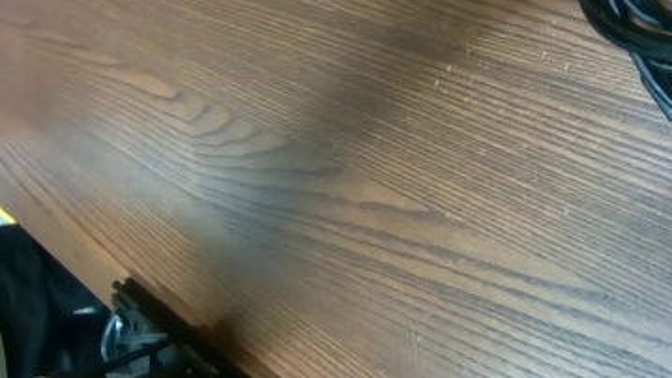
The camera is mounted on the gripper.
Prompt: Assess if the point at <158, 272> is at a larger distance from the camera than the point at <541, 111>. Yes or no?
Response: yes

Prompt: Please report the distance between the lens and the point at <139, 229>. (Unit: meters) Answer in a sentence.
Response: From where the picture was taken, the point at <139, 229> is about 0.58 metres away.

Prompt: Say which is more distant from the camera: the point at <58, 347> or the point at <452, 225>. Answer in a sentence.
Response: Between the point at <58, 347> and the point at <452, 225>, the greater distance from the camera belongs to the point at <58, 347>.

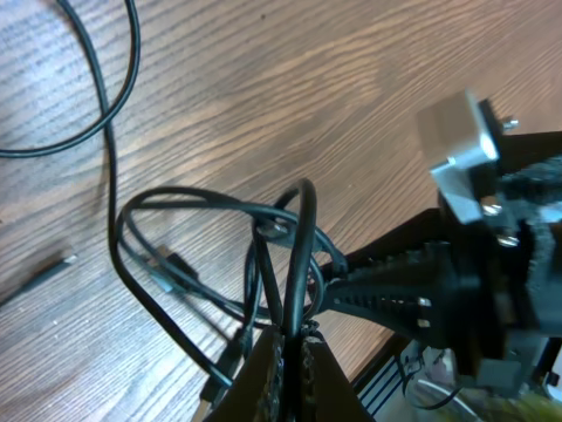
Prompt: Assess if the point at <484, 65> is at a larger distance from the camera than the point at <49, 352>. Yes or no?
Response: yes

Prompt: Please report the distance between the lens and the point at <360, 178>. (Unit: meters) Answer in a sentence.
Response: From where the picture was taken, the point at <360, 178> is about 0.41 metres away.

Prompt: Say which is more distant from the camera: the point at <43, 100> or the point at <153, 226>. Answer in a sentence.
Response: Between the point at <43, 100> and the point at <153, 226>, the greater distance from the camera belongs to the point at <153, 226>.

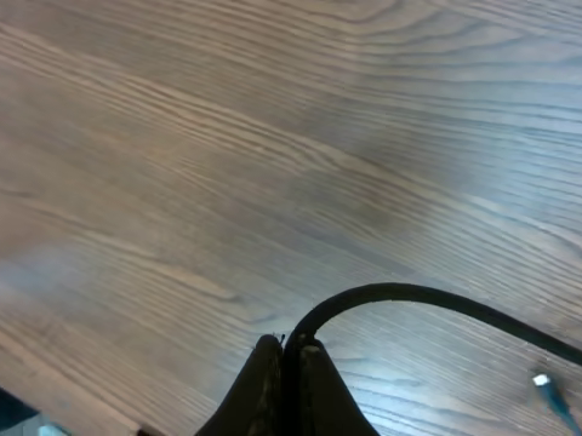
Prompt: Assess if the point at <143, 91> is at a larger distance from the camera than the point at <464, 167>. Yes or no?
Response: yes

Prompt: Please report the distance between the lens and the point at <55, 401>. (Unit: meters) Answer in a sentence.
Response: From where the picture was taken, the point at <55, 401> is about 0.48 metres away.

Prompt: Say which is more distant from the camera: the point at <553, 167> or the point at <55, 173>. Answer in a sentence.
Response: Between the point at <553, 167> and the point at <55, 173>, the greater distance from the camera belongs to the point at <55, 173>.

